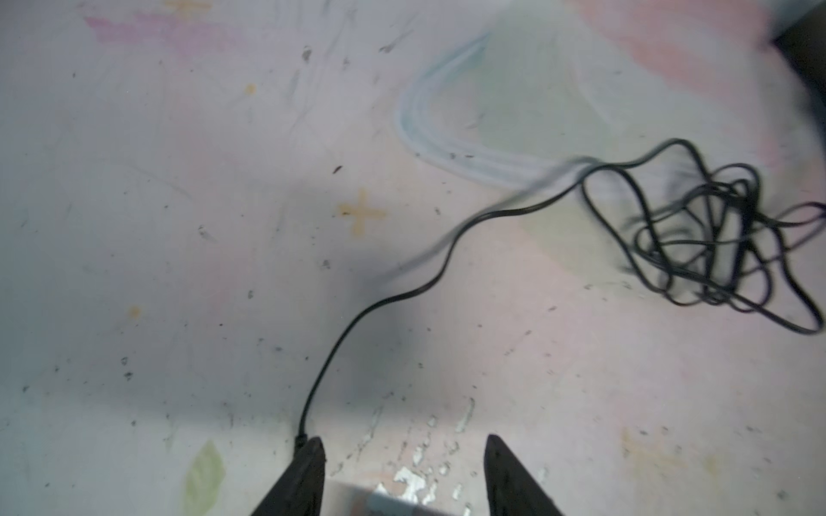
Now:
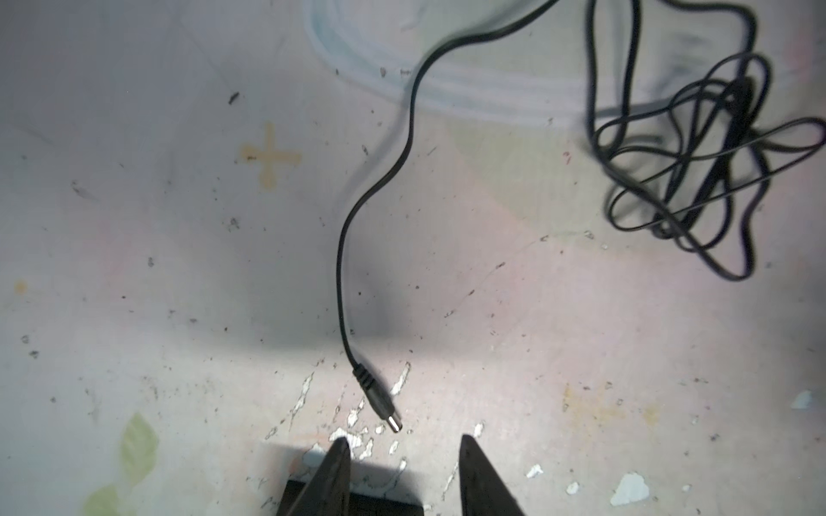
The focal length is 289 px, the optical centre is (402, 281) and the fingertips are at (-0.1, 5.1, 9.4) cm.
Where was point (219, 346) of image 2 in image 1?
[298, 375]
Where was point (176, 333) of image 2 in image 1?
[261, 361]
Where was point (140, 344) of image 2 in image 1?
[226, 370]
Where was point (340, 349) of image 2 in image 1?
[408, 382]
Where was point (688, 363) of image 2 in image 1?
[738, 410]
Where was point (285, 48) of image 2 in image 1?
[380, 137]
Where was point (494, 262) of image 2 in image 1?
[547, 306]
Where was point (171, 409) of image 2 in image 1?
[243, 438]
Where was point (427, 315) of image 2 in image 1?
[489, 353]
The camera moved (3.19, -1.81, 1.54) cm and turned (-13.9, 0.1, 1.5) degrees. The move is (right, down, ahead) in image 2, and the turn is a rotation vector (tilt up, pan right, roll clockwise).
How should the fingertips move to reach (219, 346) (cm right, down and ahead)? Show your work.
Same point in image 1: (298, 375)
Lens distortion: small
Corrected for the turn = (298, 375) rotated by (13.9, -0.1, -1.5) degrees = (304, 304)
Parallax in x = 304 - 219 = 85 px
Pixels from centre = 304 - 402 = -98 px
Depth = (focal length × move right - pixels from centre × move ahead) / parallax = (289 × 3.19 - (-98) × 1.54) / 85 = (921.91 - (-150.92)) / 85 = 1072.83 / 85 = 12.6 cm
Right of the camera ≈ -7.9 cm
Down from the camera ≈ 2.6 cm
From the fingertips = (right, down, depth) - fingertips = (-7.9, 2.6, 12.6) - (-0.1, 5.1, 9.4) = (-7.8, -2.5, 3.2) cm
Would closing now pinch that exact spot? no
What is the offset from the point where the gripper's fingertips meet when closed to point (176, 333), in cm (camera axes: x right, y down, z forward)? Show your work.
Same point in image 1: (261, 361)
Lens distortion: small
Corrected for the turn = (261, 361) rotated by (13.9, -0.1, -1.5) degrees = (267, 292)
Parallax in x = 267 - 176 = 91 px
Pixels from centre = 267 - 402 = -135 px
Depth = (focal length × move right - pixels from centre × move ahead) / parallax = (289 × 3.19 - (-135) × 1.54) / 91 = (921.91 - (-207.9)) / 91 = 1129.81 / 91 = 12.4 cm
Right of the camera ≈ -9.7 cm
Down from the camera ≈ 2.0 cm
From the fingertips = (right, down, depth) - fingertips = (-9.7, 2.0, 12.4) - (-0.1, 5.1, 9.4) = (-9.6, -3.1, 3.0) cm
Would closing now pinch that exact spot? no
